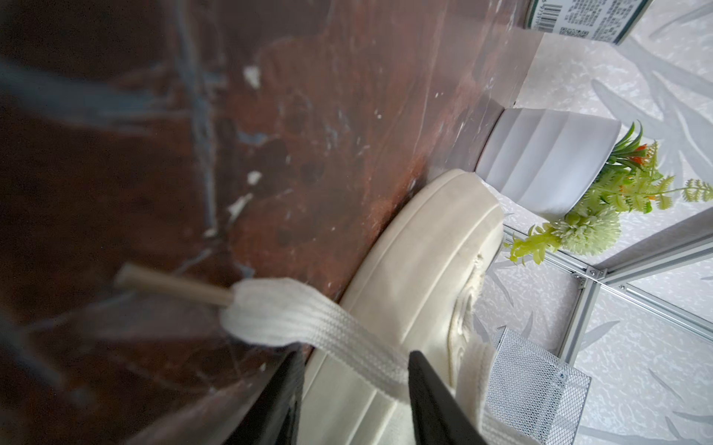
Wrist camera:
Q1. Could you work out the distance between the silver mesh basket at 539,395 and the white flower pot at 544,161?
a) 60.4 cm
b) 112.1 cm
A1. a) 60.4 cm

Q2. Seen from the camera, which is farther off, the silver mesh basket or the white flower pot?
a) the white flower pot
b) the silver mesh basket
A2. b) the silver mesh basket

